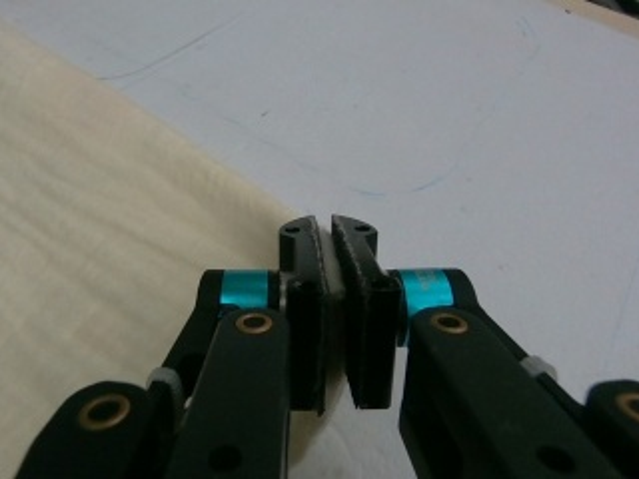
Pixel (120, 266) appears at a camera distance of 0.13 m.
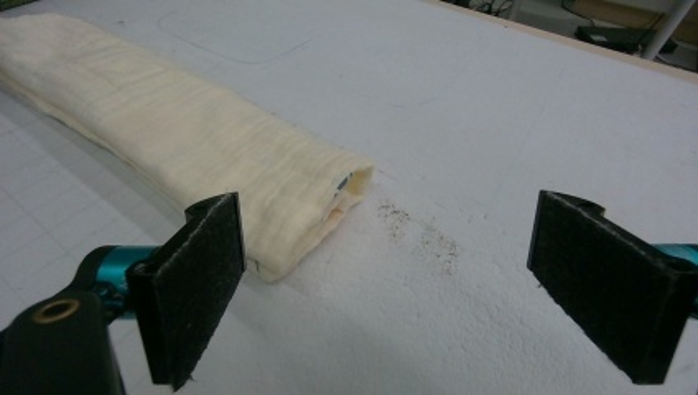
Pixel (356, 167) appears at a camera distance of 0.17 m.
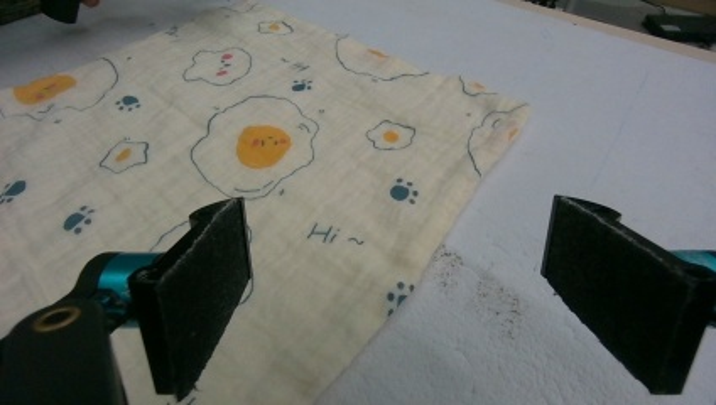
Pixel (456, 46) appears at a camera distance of 0.30 m.
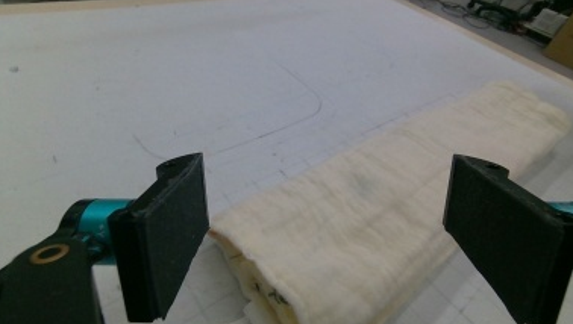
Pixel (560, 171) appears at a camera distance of 0.26 m.
